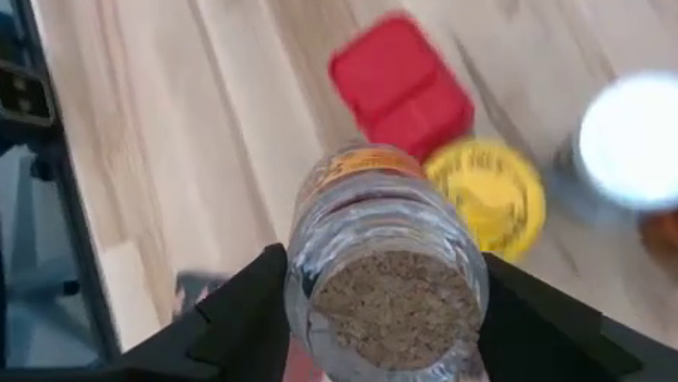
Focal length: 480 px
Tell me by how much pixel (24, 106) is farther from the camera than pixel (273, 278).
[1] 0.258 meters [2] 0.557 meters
1
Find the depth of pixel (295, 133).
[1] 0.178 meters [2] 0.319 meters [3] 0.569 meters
2
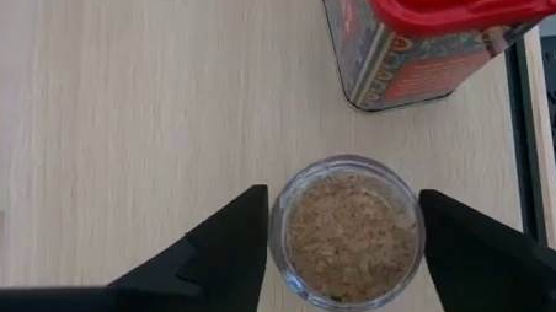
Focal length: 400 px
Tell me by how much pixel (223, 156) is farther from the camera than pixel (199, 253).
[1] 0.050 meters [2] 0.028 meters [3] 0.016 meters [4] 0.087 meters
4
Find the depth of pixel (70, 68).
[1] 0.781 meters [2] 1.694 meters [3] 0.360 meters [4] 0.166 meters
4
